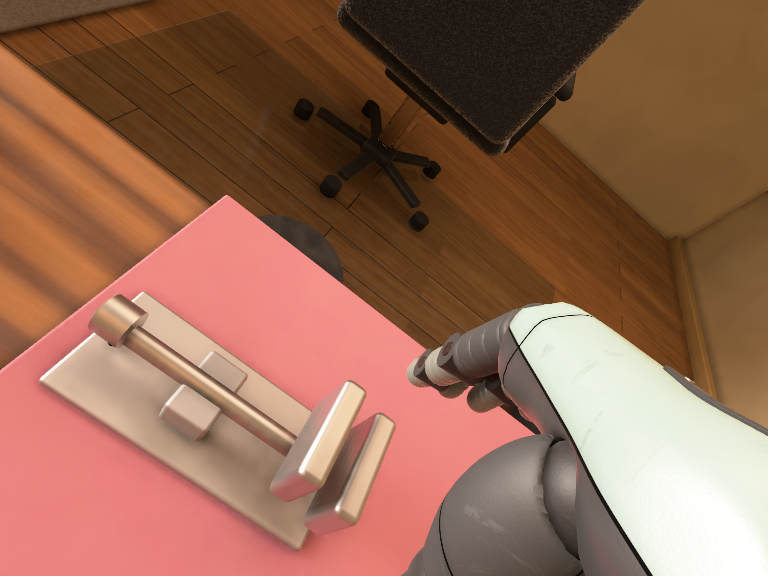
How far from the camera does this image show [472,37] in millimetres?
1142

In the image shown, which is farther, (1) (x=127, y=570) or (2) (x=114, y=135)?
(2) (x=114, y=135)

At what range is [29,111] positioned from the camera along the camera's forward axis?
377 millimetres

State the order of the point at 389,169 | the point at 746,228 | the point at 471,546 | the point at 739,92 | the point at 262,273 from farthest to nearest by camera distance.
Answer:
the point at 746,228, the point at 739,92, the point at 389,169, the point at 262,273, the point at 471,546

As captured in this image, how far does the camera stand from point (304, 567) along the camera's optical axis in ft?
1.00

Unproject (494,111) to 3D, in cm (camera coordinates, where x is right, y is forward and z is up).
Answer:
(30.2, 123.4, 48.3)

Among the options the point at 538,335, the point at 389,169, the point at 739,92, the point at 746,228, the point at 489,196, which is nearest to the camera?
the point at 538,335

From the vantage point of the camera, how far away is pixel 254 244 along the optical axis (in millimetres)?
421

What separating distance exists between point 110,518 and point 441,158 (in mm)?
2222

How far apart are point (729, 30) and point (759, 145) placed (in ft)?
2.58

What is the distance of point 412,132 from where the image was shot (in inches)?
89.23

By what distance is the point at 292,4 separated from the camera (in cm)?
227.6

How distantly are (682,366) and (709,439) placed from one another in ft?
9.88

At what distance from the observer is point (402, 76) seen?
4.469 feet

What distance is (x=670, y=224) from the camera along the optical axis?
3.50 metres

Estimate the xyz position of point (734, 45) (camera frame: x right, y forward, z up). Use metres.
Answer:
(2.113, 2.720, 1.462)

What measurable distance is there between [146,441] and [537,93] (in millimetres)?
1201

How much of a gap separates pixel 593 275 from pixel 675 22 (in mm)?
1671

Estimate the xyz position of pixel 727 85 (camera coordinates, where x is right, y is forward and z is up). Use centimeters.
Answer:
(216.9, 285.0, 127.9)

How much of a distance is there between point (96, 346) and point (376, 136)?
1.72 metres

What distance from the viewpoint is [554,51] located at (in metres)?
1.10

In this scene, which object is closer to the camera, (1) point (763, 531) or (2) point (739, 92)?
(1) point (763, 531)

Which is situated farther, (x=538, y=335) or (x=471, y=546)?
(x=538, y=335)
